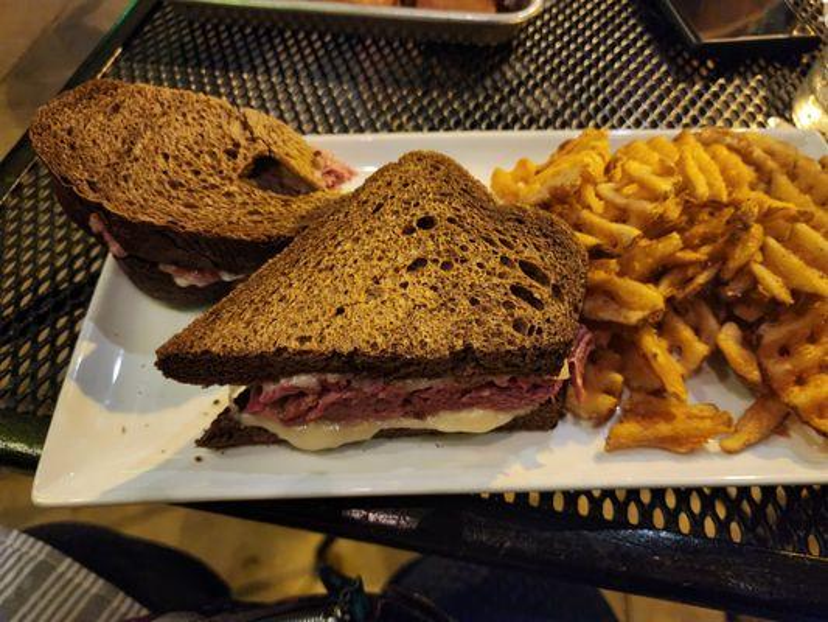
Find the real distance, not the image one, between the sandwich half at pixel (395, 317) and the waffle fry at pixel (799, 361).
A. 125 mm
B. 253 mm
A
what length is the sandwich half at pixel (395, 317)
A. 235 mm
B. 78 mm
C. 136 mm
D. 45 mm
C
